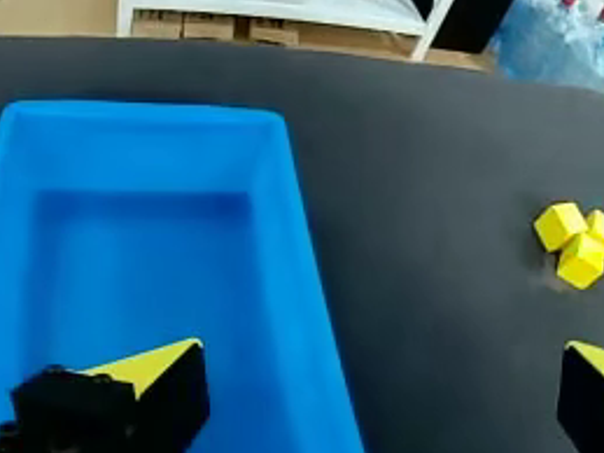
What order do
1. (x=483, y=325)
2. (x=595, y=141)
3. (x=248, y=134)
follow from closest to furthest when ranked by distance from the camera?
1. (x=248, y=134)
2. (x=483, y=325)
3. (x=595, y=141)

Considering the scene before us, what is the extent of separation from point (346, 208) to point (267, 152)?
8.3 centimetres

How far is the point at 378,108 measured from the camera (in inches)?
16.66

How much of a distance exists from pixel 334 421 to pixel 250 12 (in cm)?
152.3

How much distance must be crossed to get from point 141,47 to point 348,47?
143.4cm

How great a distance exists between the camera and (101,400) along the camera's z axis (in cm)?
7.5

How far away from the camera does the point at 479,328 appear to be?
31.9 cm

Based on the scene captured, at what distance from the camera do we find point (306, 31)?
1.691 meters

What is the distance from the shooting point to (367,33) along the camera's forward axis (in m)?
1.786

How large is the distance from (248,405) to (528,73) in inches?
75.75

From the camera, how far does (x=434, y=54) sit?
1.840 meters

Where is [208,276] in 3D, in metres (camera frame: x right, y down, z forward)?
(-0.057, 0.031, 0.295)

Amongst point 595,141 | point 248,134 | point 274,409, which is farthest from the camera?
point 595,141

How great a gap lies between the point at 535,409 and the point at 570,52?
172.1 centimetres

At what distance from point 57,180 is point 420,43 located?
5.590 feet

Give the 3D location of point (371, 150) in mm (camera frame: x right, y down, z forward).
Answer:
(56, -61, 391)

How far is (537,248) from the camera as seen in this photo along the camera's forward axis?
0.378 metres

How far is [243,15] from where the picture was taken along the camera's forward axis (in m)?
1.618

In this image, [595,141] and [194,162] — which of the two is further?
[595,141]

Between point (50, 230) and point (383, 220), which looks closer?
point (50, 230)

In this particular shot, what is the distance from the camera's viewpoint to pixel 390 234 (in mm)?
346

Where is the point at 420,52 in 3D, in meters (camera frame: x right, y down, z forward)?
(0.446, -0.663, 1.755)

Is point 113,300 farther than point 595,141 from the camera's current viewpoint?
No
